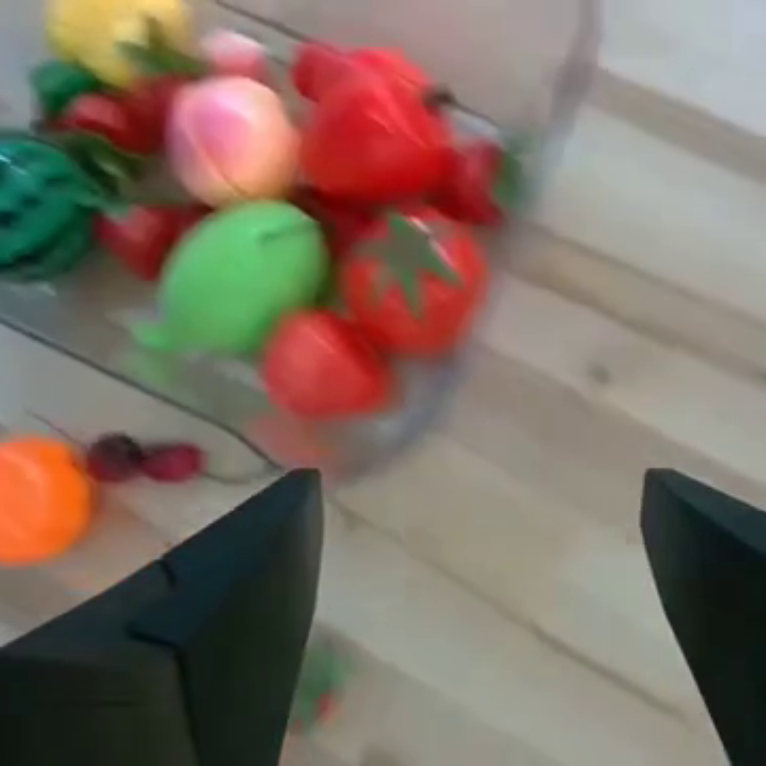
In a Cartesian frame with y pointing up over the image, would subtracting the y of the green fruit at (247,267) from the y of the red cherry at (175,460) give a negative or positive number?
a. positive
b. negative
b. negative
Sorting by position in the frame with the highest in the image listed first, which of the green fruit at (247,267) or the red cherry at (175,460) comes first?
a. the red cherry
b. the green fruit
b. the green fruit
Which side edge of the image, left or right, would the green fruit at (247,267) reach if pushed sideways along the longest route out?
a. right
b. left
a. right
